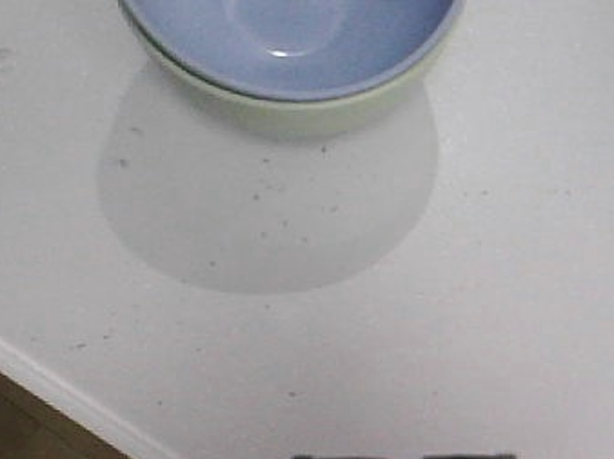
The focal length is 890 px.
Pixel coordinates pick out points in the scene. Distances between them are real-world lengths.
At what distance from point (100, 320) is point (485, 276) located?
0.15m

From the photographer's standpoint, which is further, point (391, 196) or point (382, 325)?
point (391, 196)

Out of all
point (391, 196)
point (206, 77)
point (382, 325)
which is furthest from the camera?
point (391, 196)

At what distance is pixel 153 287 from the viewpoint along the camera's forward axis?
353 millimetres

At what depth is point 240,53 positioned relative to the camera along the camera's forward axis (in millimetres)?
390

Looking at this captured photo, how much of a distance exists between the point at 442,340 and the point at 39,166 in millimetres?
177

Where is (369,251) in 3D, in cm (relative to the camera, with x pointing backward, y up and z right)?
(-35.9, -0.9, 2.5)

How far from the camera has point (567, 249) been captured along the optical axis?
0.36m

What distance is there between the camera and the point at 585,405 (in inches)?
13.04

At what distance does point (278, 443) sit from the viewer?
32.6 cm

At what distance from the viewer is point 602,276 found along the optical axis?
1.162 ft

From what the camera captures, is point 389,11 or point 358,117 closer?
point 358,117

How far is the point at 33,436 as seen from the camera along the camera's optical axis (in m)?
1.05

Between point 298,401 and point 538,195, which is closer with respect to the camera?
point 298,401

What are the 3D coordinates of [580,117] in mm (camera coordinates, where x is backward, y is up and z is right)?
(-387, 49, 120)

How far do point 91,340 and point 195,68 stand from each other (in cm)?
10.9

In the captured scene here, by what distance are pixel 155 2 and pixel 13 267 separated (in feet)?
0.38

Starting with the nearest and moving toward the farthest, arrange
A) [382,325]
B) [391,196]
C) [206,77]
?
[206,77] < [382,325] < [391,196]

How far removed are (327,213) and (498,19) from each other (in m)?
0.13

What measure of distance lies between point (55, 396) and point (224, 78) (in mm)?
131

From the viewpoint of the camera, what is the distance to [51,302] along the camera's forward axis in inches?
13.80

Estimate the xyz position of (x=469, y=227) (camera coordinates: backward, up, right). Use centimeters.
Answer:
(-36.4, 0.1, 6.7)

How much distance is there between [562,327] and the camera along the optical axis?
345mm
